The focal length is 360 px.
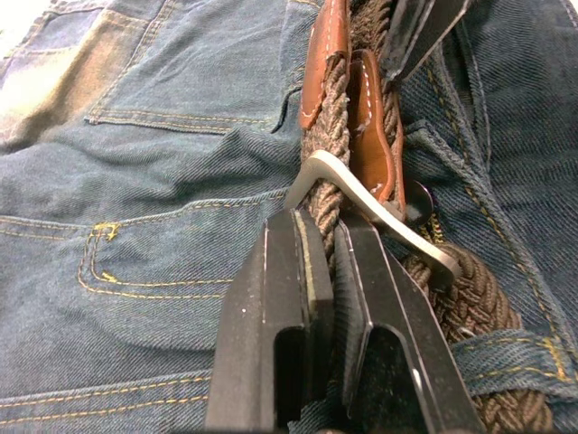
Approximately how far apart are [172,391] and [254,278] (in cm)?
7.6

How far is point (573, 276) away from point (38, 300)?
0.688 feet

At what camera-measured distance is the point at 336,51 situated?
0.314ft

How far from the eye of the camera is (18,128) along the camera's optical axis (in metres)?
0.26

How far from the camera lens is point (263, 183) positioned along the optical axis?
0.15m

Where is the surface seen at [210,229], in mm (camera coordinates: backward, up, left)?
(-145, -6, 30)

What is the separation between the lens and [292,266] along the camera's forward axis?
0.07 meters

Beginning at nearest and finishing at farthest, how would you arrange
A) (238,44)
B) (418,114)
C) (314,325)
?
(314,325)
(418,114)
(238,44)

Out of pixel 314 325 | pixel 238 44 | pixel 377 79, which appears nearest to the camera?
pixel 314 325

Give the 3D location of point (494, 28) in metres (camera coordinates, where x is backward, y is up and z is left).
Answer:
(-0.143, 0.074, -0.084)

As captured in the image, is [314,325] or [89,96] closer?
[314,325]

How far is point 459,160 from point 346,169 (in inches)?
2.11

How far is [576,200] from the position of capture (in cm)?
11.2

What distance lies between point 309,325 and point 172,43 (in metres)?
0.25

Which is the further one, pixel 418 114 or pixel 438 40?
pixel 418 114

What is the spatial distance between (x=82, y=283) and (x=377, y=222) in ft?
0.46

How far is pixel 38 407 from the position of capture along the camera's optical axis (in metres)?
0.14

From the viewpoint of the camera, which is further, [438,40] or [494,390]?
[438,40]

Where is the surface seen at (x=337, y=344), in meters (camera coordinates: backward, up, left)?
(-0.069, -0.025, -0.010)

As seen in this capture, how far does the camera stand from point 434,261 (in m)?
0.08

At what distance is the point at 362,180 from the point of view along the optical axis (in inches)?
3.59

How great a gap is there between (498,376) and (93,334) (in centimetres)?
14.1

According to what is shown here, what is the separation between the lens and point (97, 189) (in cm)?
19.3
